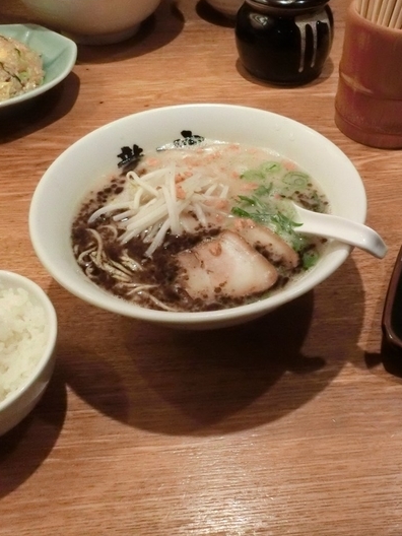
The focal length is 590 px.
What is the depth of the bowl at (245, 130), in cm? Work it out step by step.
Endpoints: (28, 215), (366, 215)
Physical size ≈ 23.0 cm
Apparent size = 366 − 28 = 338 px
Distance = focal length × physical size / apparent size = 590 × 23.0 / 338 = 40.1 cm
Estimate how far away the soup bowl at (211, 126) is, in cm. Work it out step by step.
Endpoints: (29, 215), (367, 215)
Physical size ≈ 23.0 cm
Apparent size = 367 − 29 = 338 px
Distance = focal length × physical size / apparent size = 590 × 23.0 / 338 = 40.1 cm
